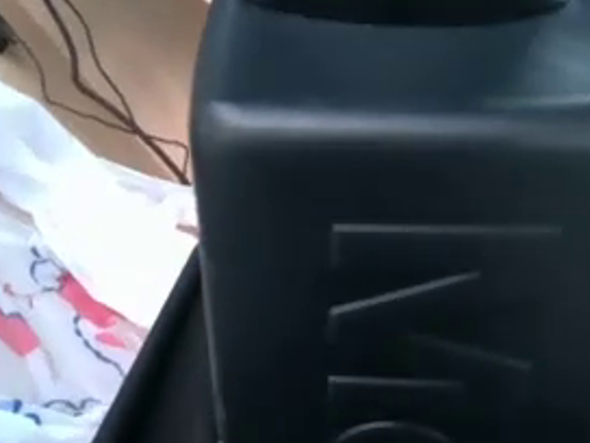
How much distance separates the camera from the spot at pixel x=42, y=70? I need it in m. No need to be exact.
0.67 m.
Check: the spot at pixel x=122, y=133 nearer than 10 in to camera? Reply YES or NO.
NO.
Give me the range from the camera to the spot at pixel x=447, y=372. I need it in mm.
59 mm.
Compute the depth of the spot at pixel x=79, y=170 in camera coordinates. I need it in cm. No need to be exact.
40 cm.
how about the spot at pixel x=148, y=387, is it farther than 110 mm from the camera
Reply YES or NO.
NO.
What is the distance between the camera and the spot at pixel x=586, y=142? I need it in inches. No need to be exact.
2 in.
